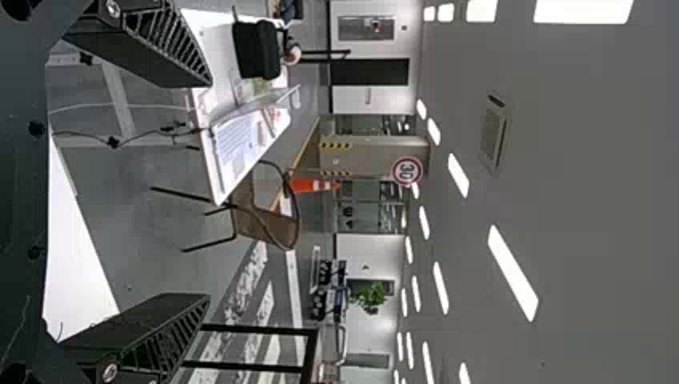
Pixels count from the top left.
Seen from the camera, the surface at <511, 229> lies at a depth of 365 cm.
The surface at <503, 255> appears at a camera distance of 378 cm.
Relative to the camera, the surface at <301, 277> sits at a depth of 685 cm.
